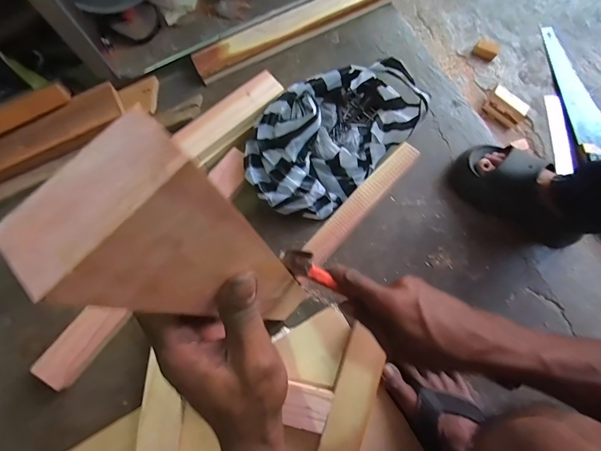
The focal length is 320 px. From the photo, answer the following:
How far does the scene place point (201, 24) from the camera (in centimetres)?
65.5

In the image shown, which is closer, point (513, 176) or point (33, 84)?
point (513, 176)

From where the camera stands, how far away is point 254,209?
1.915 ft

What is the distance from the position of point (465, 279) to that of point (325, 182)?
30.6 cm

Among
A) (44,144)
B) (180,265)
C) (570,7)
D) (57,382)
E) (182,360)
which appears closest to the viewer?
(180,265)

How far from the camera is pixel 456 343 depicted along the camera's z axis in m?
0.27

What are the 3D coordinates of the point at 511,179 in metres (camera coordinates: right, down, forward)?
(0.360, -0.078, 0.548)

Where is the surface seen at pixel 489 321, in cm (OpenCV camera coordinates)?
(17.0, 8.6, 28.8)

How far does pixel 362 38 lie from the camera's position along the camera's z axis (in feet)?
2.26

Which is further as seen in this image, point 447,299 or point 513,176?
point 513,176

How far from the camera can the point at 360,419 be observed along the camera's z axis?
0.49m

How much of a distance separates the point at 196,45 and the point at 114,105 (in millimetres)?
203

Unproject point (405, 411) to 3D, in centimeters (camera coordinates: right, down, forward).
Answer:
(16.5, 29.1, 50.3)

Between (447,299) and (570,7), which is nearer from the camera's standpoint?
(447,299)

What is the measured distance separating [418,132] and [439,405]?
469 millimetres

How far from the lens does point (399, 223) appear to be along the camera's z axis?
601 mm

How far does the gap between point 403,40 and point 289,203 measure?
0.45 m

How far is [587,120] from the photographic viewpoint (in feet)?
2.64

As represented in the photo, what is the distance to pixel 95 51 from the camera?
0.55 metres

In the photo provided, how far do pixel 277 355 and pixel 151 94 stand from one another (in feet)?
2.06

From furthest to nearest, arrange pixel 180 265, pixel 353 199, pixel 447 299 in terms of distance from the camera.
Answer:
1. pixel 353 199
2. pixel 447 299
3. pixel 180 265

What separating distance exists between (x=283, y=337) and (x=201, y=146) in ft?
1.21

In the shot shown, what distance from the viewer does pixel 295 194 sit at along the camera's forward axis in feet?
1.81
